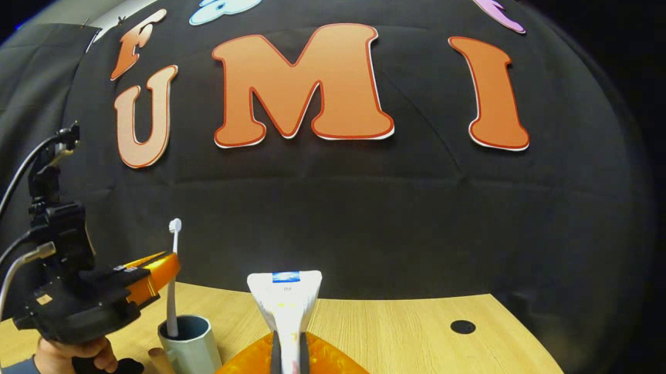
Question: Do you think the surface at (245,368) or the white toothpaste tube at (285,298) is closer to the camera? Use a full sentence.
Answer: Out of the surface at (245,368) and the white toothpaste tube at (285,298), closest to the camera is the surface at (245,368).

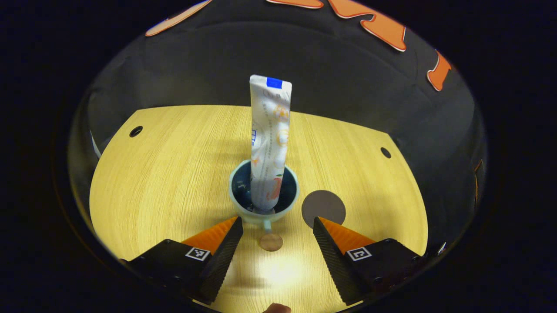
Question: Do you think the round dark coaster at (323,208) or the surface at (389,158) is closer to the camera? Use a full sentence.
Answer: Out of the round dark coaster at (323,208) and the surface at (389,158), closest to the camera is the round dark coaster at (323,208).

